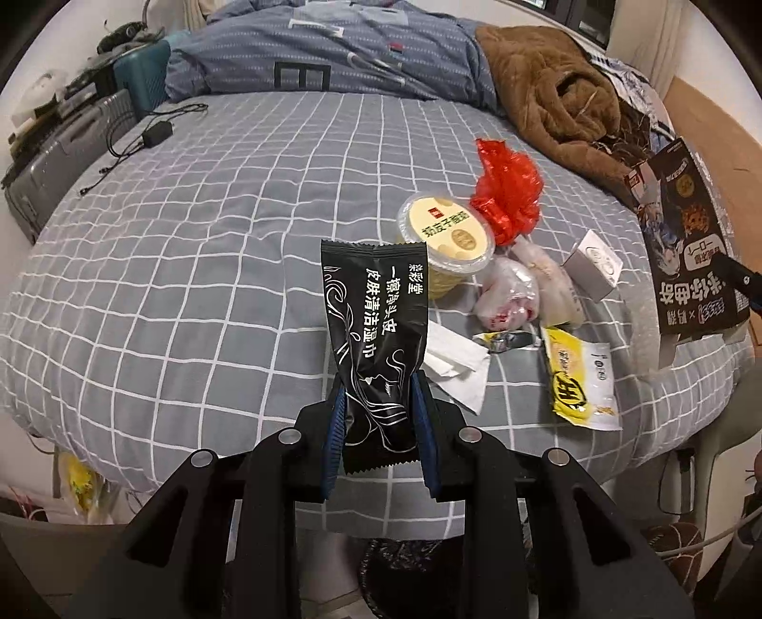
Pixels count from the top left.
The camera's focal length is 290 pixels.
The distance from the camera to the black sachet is 140 mm.
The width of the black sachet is 38 mm.
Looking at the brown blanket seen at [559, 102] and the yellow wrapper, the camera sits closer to the yellow wrapper.
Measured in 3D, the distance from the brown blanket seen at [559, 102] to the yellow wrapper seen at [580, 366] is 698 mm.
